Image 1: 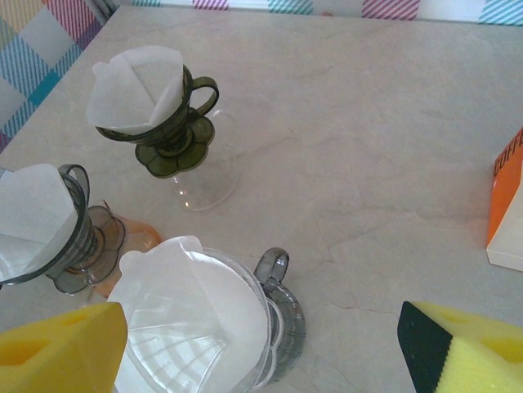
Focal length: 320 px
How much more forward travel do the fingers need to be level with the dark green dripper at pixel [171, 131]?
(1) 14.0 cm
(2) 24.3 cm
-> 2
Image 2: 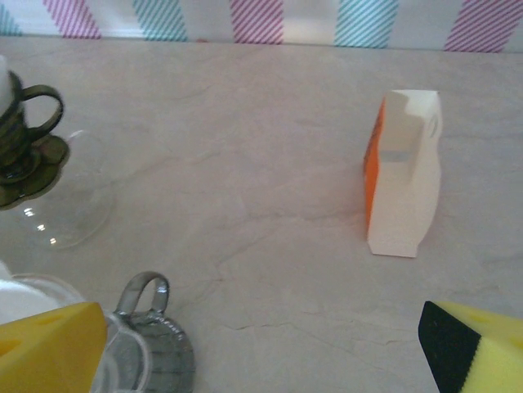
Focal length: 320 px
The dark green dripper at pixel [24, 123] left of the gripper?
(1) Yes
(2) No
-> 1
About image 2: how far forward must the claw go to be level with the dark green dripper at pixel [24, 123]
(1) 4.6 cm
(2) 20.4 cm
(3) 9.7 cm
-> 2
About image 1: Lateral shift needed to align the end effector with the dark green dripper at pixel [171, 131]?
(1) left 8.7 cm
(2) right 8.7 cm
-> 1
